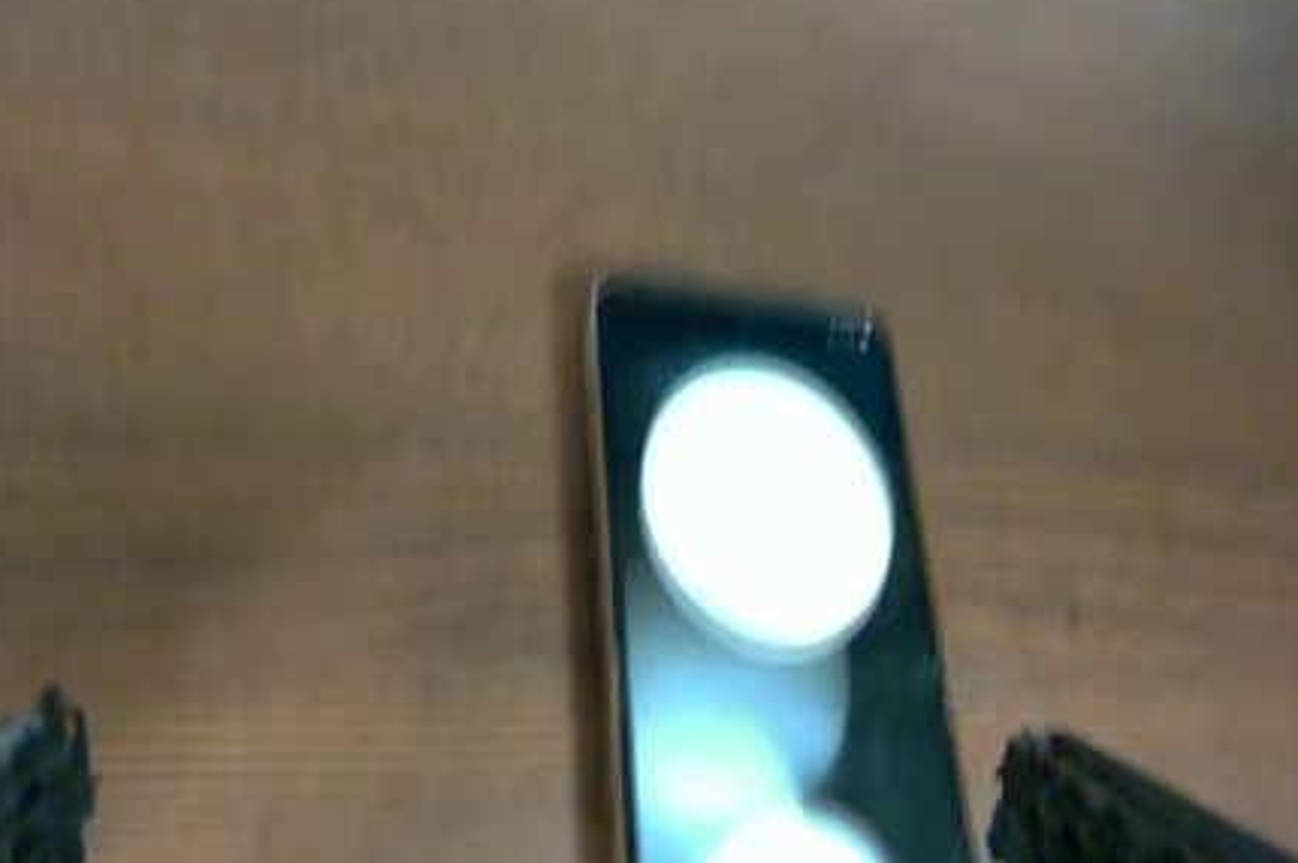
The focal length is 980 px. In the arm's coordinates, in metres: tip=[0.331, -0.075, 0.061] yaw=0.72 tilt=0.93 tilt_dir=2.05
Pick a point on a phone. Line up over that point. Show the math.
Phone: at (792, 852)
Where the gripper would land: (416, 815)
Offset right in the image ≈ 0.066 m
Offset up in the image ≈ -0.005 m
Image right, in the arm's axes = (cos(yaw), sin(yaw)) = (cos(0.72), sin(0.72)) = (0.752, 0.659)
Image up, in the arm's axes = (-sin(yaw), cos(yaw)) = (-0.659, 0.752)
Move = offset right × image right + offset up × image up = 0.066 × (0.752, 0.659) + (-0.005) × (-0.659, 0.752) = (0.053, 0.040) m
New position = tip + move = (0.331, -0.075) + (0.053, 0.040) = (0.384, -0.035) m
Length of the move = √(0.053² + 0.040²) = 0.066 m
Lined up already (within 0.02 m)? 0.066 ≥ 0.02, so no
